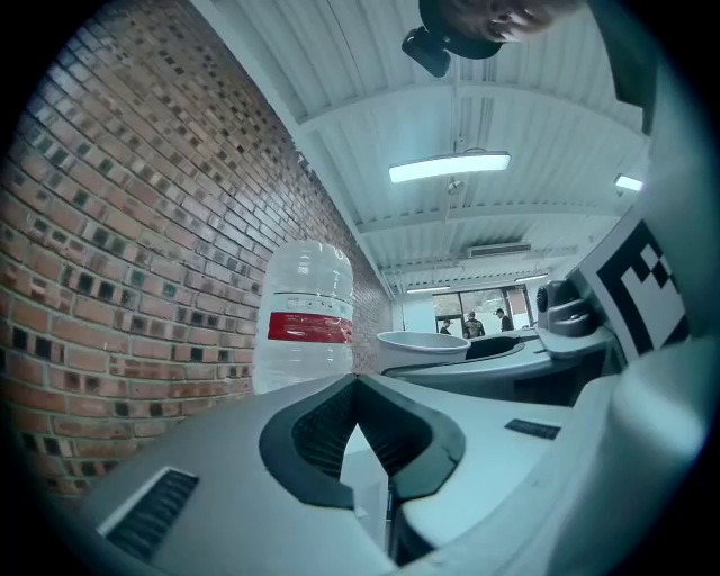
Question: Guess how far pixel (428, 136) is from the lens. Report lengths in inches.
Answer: 51.0 inches

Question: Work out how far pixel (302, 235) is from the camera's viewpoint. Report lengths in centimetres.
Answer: 106.8 centimetres

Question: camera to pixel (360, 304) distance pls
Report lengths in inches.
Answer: 86.0 inches

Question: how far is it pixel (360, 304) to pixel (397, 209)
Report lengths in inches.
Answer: 57.1 inches

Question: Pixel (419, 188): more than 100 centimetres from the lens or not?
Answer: yes

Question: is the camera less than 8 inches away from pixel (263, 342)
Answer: no

